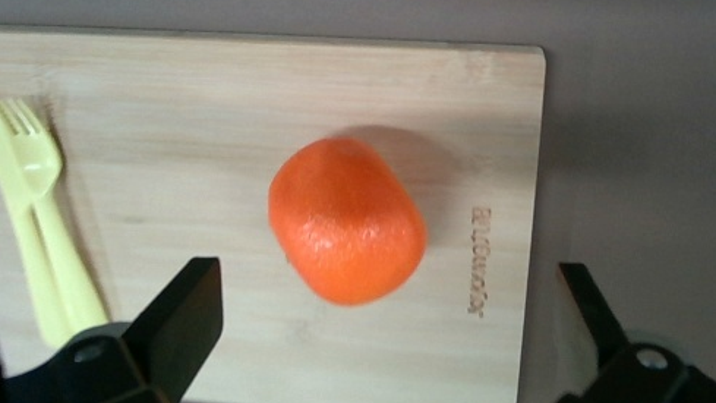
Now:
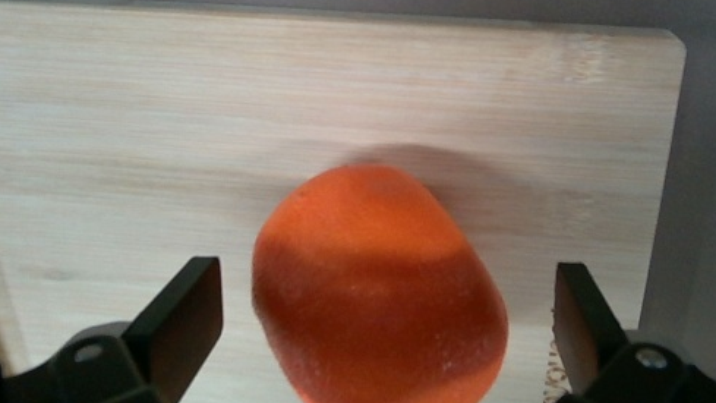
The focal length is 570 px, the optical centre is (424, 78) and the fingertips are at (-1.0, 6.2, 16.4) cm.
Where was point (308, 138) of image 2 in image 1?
[302, 122]
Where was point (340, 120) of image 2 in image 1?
[323, 110]
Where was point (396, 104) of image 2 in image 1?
[360, 99]
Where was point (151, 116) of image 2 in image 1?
[198, 109]
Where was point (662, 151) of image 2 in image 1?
[536, 127]
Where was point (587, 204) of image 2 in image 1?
[490, 164]
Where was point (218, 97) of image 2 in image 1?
[243, 96]
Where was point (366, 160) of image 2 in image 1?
[341, 136]
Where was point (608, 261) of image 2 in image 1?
[506, 202]
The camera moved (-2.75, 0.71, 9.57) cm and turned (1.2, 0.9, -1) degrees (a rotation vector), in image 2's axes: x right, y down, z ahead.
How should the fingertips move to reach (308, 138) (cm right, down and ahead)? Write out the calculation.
Same point in image 1: (302, 122)
Lens distortion: small
With the camera's turn undone = (302, 122) rotated by (-1.2, -0.9, 1) degrees = (292, 132)
Parallax in x = 292 − 308 = -16 px
Pixels from centre = 292 − 424 = -132 px
Depth = (focal length × move right − pixels from centre × move ahead) ÷ parallax = (570 × (-2.75) − (-132) × 9.57) ÷ (-16) = (-1567.5 − (-1263.24)) ÷ (-16) = -304.26 ÷ (-16) = 19.0 cm
Right of the camera = (x − centre x) × depth ÷ focal length = (308 − 424) × 19.0 ÷ 570 = -3.9 cm
Down from the camera = (y − centre y) × depth ÷ focal length = (138 − 78) × 19.0 ÷ 570 = 2.0 cm
Offset = (right, down, depth) − fingertips = (-3.9, 2.0, 19.0) − (-1.0, 6.2, 16.4) = (-2.9, -4.2, 2.6) cm
Between the fingers? no
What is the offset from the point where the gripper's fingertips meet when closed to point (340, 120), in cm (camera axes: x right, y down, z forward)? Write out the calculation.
Same point in image 1: (323, 110)
Lens distortion: small
With the camera's turn undone = (323, 110) rotated by (-1.2, -0.9, 1) degrees = (313, 120)
Parallax in x = 313 − 340 = -27 px
Pixels from centre = 313 − 424 = -111 px
Depth = (focal length × move right − pixels from centre × move ahead) ÷ parallax = (570 × (-2.75) − (-111) × 9.57) ÷ (-27) = (-1567.5 − (-1062.27)) ÷ (-27) = -505.23 ÷ (-27) = 18.7 cm
Right of the camera = (x − centre x) × depth ÷ focal length = (340 − 424) × 18.7 ÷ 570 = -2.8 cm
Down from the camera = (y − centre y) × depth ÷ focal length = (120 − 78) × 18.7 ÷ 570 = 1.4 cm
Offset = (right, down, depth) − fingertips = (-2.8, 1.4, 18.7) − (-1.0, 6.2, 16.4) = (-1.8, -4.8, 2.3) cm
Between the fingers? no
